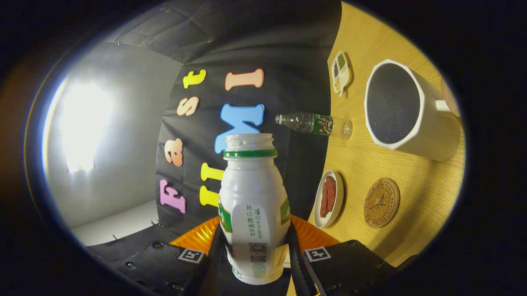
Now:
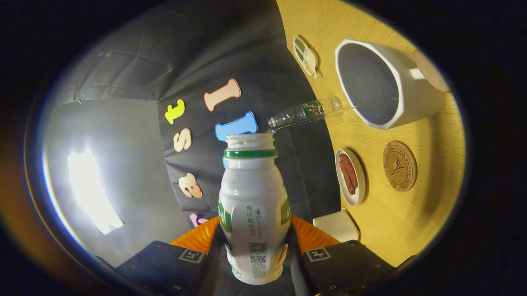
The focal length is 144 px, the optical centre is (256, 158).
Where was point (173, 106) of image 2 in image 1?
[195, 73]
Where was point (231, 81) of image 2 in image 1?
[258, 70]
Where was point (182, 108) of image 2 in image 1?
[202, 78]
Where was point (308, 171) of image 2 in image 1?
[289, 180]
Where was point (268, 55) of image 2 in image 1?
[307, 60]
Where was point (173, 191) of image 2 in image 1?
[156, 150]
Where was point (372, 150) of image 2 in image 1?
[361, 181]
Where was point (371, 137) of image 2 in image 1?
[366, 168]
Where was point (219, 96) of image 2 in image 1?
[241, 80]
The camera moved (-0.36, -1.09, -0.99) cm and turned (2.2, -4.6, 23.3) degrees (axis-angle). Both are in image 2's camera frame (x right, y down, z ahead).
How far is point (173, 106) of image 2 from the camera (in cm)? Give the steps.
Match in image 1: (195, 73)
Lens distortion: too large to triangulate
Depth ≈ 91.5 cm
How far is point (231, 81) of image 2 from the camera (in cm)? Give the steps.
Match in image 1: (258, 70)
Lens distortion: too large to triangulate
Depth ≈ 73.4 cm
